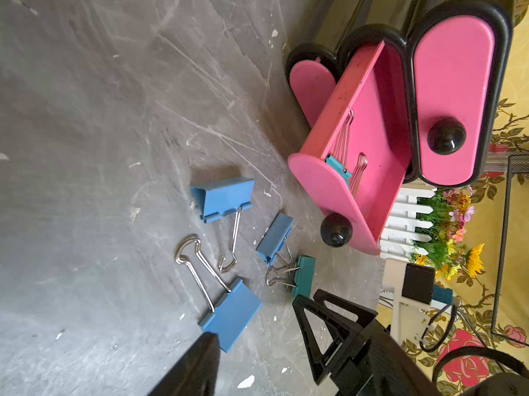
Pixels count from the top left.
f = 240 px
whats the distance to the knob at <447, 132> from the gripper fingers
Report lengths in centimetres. 22.6 centimetres
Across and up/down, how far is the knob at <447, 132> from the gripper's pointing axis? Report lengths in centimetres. 14.4 centimetres right, 4.7 centimetres up
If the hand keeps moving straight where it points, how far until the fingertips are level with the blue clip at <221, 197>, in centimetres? 11.1 centimetres
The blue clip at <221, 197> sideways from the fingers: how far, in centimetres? 5.5 centimetres left
